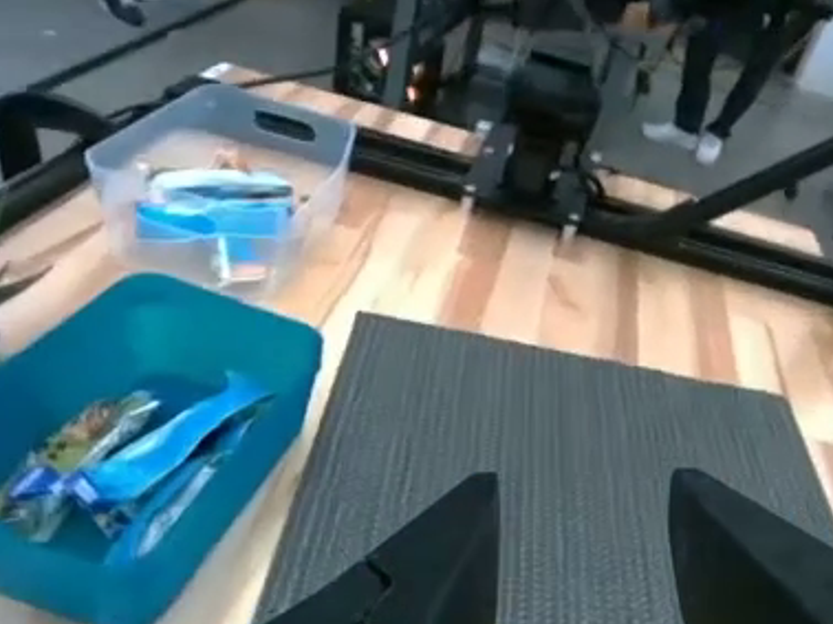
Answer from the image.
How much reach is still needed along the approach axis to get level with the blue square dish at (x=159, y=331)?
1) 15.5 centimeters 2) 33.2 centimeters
2) 33.2 centimeters
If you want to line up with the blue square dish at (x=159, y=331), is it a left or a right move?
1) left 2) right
1) left
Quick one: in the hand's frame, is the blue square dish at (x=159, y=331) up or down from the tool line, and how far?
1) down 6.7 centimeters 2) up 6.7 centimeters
1) down 6.7 centimeters
